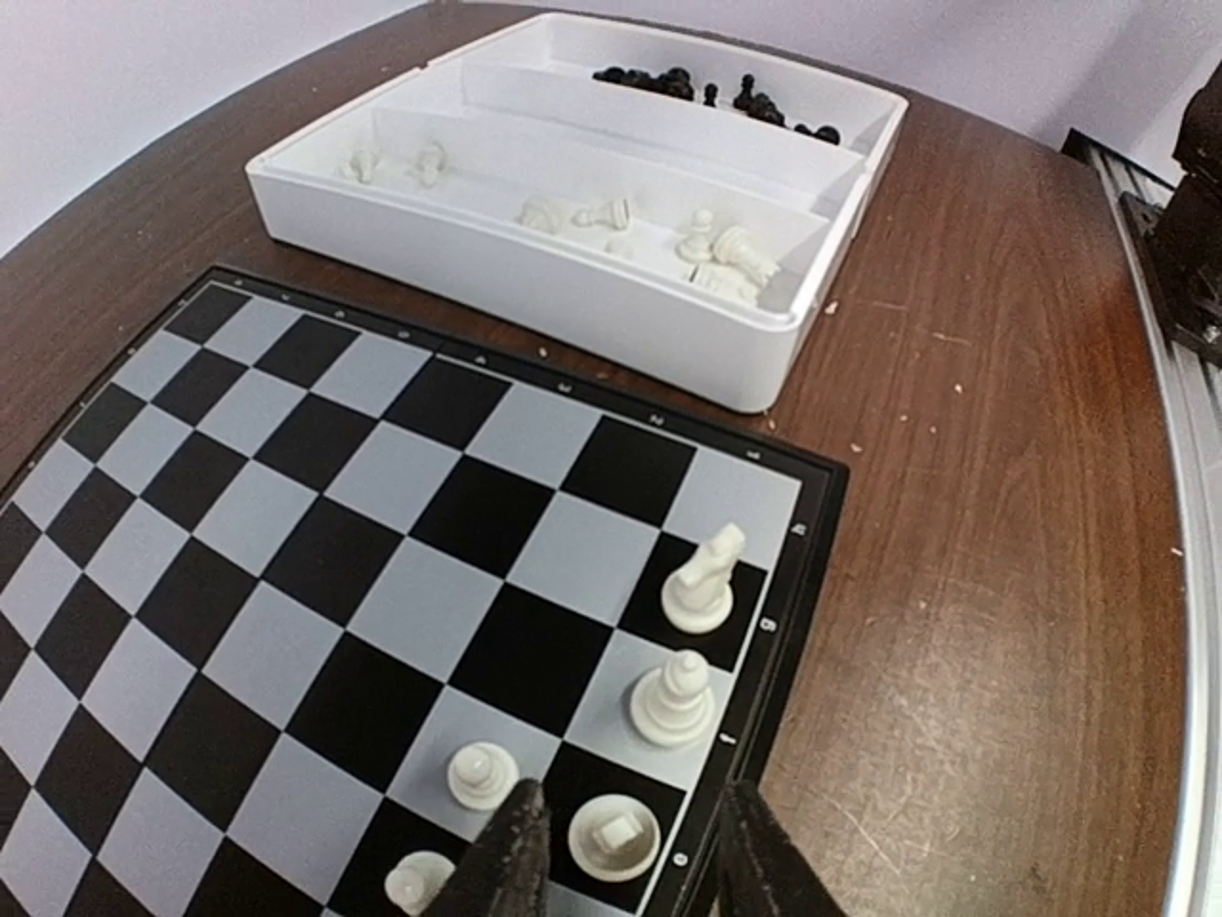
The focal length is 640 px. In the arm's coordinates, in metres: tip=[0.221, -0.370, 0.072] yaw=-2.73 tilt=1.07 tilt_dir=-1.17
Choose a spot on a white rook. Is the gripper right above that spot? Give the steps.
White rook: at (615, 833)
Spot straight below the gripper: (627, 833)
Error right in the image ~ -0.003 m
Error up in the image ~ 0.000 m
Image right, in the arm's axes = (cos(yaw), sin(yaw)) = (cos(-2.73), sin(-2.73)) = (-0.916, -0.400)
Image up, in the arm's axes = (-sin(yaw), cos(yaw)) = (0.400, -0.916)
Move = error right * image right + error up * image up = -0.003 * (-0.916, -0.400) + 0.000 * (0.400, -0.916) = (0.003, 0.001) m
Goal = tip + move = (0.221, -0.370) + (0.003, 0.001) = (0.224, -0.369) m
Length of the move = sqrt(0.003**2 + 0.001**2) = 0.003 m
Lined up (within 0.02 m)? 0.003 < 0.02, so yes
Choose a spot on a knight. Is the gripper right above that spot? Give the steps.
Knight: at (701, 579)
Spot straight below the gripper: (627, 833)
Error right in the image ~ 0.015 m
Error up in the image ~ 0.055 m
Image right, in the arm's axes = (cos(yaw), sin(yaw)) = (cos(-2.73), sin(-2.73)) = (-0.916, -0.400)
Image up, in the arm's axes = (-sin(yaw), cos(yaw)) = (0.400, -0.916)
Move = error right * image right + error up * image up = 0.015 * (-0.916, -0.400) + 0.055 * (0.400, -0.916) = (0.008, -0.056) m
Goal = tip + move = (0.221, -0.370) + (0.008, -0.056) = (0.229, -0.426) m
Length of the move = sqrt(0.008**2 + (-0.056)**2) = 0.057 m
Lined up (within 0.02 m)? 0.057 >= 0.02, so no
